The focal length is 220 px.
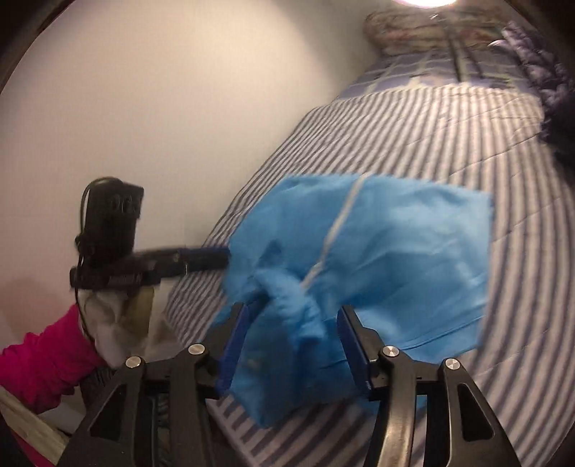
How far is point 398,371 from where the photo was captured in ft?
0.206

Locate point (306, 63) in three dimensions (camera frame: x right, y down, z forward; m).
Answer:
(0.063, -0.655, 0.587)

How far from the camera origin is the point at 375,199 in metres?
0.213

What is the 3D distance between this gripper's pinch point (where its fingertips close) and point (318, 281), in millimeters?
94

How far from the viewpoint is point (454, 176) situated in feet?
0.648

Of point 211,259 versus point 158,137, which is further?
point 158,137

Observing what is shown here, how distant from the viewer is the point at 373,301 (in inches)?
6.90

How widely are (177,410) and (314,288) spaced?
18.3cm

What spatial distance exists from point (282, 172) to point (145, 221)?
1.131ft

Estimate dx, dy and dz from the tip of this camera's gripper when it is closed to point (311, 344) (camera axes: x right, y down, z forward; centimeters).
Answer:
(1.9, 5.0, 5.6)

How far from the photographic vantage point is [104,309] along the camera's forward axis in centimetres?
16.9

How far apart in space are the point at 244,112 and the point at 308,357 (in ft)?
1.991

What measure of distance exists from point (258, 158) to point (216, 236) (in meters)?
0.261

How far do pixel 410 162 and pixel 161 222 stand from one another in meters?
0.527

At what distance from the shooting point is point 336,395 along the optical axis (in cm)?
15.9

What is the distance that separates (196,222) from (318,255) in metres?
0.411

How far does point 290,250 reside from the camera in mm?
248

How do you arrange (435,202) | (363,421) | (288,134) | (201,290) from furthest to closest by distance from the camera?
1. (288,134)
2. (201,290)
3. (435,202)
4. (363,421)

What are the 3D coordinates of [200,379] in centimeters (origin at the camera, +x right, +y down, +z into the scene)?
(-3.0, 4.5, 6.3)

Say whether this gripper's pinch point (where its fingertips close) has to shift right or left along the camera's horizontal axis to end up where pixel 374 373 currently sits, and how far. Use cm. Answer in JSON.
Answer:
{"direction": "right", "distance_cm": 3.0}

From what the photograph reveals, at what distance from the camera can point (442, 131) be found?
242mm

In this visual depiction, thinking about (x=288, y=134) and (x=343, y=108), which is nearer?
(x=343, y=108)

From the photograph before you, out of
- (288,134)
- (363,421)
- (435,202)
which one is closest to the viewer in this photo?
(363,421)

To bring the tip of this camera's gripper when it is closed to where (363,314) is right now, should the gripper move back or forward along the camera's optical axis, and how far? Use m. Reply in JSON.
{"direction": "forward", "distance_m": 0.043}

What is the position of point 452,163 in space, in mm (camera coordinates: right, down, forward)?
(204, -104, 207)

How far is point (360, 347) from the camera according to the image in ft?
0.269

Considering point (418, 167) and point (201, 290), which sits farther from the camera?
point (201, 290)
